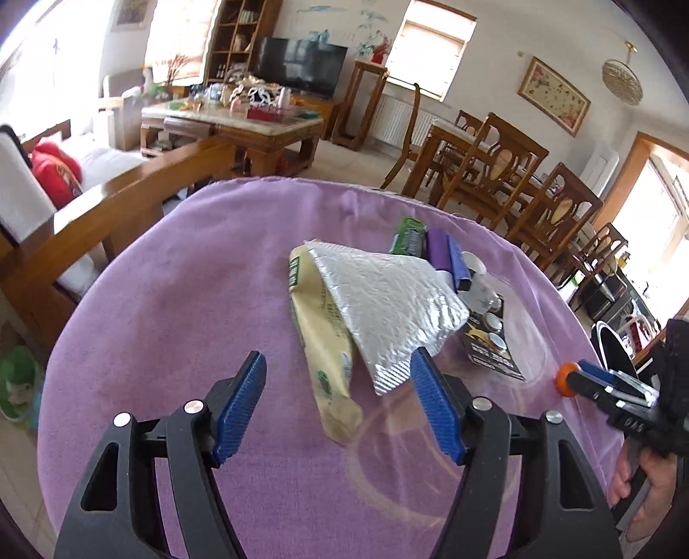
**Question:** Which one is farther, camera-wise: pixel (324, 73) or pixel (362, 444)?
**Answer:** pixel (324, 73)

**Question:** Which is further into the scene, pixel (399, 321) or pixel (532, 147)?
**Answer:** pixel (532, 147)

**Question:** Checking: how far is pixel (128, 320) from my camera right now?
**Answer:** 12.6cm

